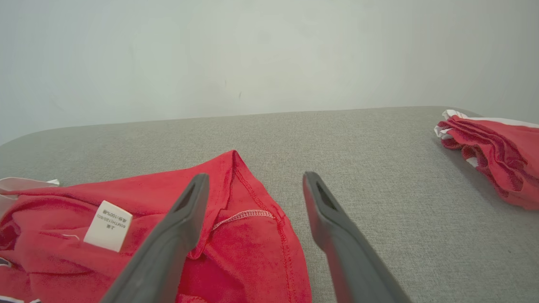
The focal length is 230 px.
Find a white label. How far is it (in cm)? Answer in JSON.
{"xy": [107, 231], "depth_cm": 16.6}
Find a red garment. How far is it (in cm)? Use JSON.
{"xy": [243, 287], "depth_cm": 16.8}
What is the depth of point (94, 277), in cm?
16.5
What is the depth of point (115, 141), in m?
0.406
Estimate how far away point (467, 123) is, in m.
0.262
